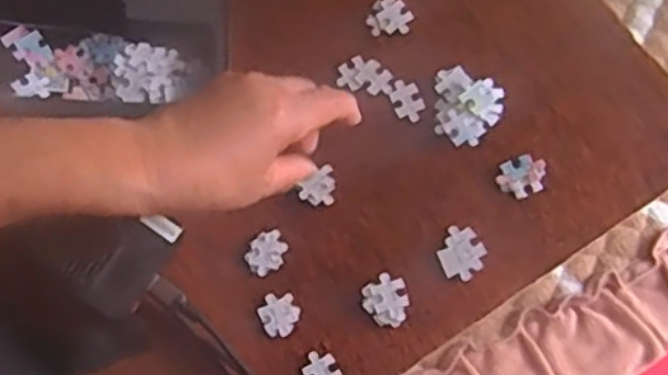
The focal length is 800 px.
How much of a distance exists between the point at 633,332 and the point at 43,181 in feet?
1.154

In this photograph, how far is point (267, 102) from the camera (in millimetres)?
416

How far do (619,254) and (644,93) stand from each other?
0.331 feet

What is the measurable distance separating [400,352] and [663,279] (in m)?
0.169

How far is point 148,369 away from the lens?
1.637ft

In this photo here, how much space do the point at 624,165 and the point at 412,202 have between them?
0.128 m

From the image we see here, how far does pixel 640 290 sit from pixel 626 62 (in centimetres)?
14.1

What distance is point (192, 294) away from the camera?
1.681 feet

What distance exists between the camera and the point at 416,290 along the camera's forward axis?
0.492 m

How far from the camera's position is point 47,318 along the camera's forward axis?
48.8 cm

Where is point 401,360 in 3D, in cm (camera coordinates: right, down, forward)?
(4.0, 10.4, 48.5)

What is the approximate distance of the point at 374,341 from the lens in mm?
490

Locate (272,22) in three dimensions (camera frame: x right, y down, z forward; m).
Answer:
(-0.043, -0.116, 0.551)

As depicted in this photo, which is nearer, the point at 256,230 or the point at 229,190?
the point at 229,190

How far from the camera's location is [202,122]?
405mm

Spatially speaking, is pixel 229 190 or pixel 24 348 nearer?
pixel 229 190

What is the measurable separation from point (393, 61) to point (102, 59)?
19.3 centimetres

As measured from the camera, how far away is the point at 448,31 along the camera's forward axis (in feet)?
1.748

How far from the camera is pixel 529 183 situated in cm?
49.8

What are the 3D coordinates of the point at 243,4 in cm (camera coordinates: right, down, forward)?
(-6.4, -13.0, 55.8)
